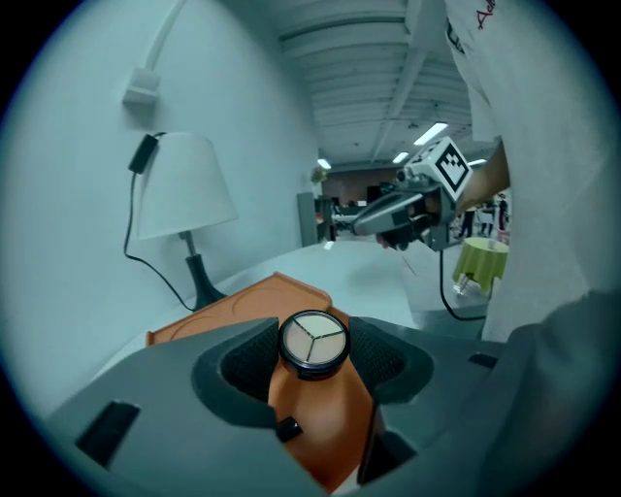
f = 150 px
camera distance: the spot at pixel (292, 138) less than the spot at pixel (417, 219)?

no

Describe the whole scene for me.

A wide-angle view looks past a dark gripper towards a white surface beside a pale wall, with orange-brown trays and a lamp nearby. To the right, someone's arm is by a second device with a black-and-white marker on it. A large room with ceiling lights and a green-covered table stretches out in the background.

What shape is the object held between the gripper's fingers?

It is round, like a short disc.

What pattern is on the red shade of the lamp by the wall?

The lampshade is plain white.

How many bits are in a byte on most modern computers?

Eight bits

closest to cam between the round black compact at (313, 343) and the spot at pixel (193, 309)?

round black compact at (313, 343)

